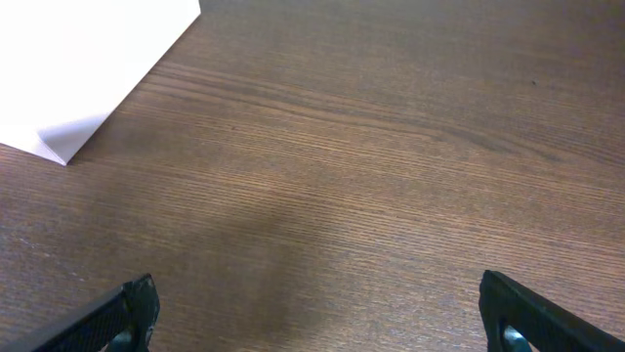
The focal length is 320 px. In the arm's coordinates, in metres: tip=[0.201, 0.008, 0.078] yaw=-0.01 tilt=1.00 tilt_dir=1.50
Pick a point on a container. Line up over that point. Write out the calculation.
Container: at (89, 58)
Going straight down, the gripper lands at: (292, 328)
Offset right in the picture ≈ -0.136 m
Offset up in the picture ≈ 0.144 m
Picture right, in the arm's axes = (cos(yaw), sin(yaw)) = (cos(-0.01), sin(-0.01)) = (1.000, -0.010)
Picture up, in the arm's axes = (-sin(yaw), cos(yaw)) = (0.010, 1.000)
Move = offset right × picture right + offset up × picture up = -0.136 × (1.000, -0.010) + 0.144 × (0.010, 1.000) = (-0.135, 0.145) m
New position = tip + move = (0.201, 0.008) + (-0.135, 0.145) = (0.066, 0.153) m
Length of the move = √((-0.135)² + 0.145²) = 0.198 m
Lined up before the move (within 0.02 m)? 0.198 ≥ 0.02, so no
